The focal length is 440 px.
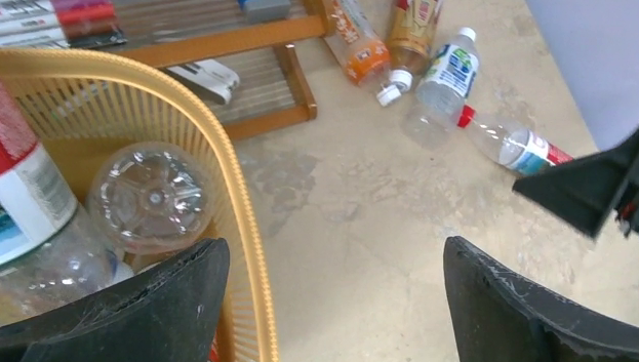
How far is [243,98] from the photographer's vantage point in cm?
56.4

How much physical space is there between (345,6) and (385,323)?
1.338ft

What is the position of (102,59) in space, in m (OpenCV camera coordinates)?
(-0.109, -0.061, 0.230)

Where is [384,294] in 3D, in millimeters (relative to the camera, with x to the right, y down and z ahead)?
(82, 143, 555)

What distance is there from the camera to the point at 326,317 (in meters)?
0.53

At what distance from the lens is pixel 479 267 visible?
10.7 cm

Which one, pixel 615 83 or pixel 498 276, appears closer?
pixel 498 276

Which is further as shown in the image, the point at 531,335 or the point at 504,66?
the point at 504,66

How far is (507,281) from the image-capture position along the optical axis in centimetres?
9.7

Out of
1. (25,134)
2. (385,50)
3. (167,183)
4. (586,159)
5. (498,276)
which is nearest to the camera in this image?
(498,276)

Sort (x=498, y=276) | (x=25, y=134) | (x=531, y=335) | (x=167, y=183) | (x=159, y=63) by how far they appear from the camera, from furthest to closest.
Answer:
(x=159, y=63)
(x=167, y=183)
(x=25, y=134)
(x=498, y=276)
(x=531, y=335)

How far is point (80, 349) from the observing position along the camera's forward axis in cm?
7.2

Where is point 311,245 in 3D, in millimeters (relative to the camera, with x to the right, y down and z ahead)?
(-9, 79, 546)

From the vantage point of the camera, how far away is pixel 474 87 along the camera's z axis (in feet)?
2.22

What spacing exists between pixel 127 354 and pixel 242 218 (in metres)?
0.16

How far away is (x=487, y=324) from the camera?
98 mm

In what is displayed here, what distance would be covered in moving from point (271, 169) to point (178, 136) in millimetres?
283

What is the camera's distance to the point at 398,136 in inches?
24.24

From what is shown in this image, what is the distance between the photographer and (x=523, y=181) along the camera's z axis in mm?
366

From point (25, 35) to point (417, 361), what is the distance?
20.47 inches

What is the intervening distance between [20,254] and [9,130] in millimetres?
53

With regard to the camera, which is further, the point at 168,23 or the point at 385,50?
the point at 385,50

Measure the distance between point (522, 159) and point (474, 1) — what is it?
299 mm
